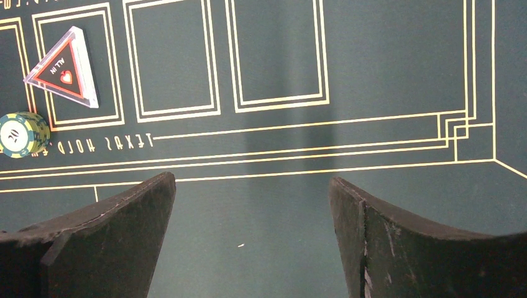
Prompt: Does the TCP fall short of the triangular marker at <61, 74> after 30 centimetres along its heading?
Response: no

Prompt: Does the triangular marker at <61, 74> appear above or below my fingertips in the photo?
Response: above

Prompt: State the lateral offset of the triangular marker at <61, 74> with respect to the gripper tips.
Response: 174 millimetres left

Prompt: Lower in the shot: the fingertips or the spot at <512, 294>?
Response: the spot at <512, 294>

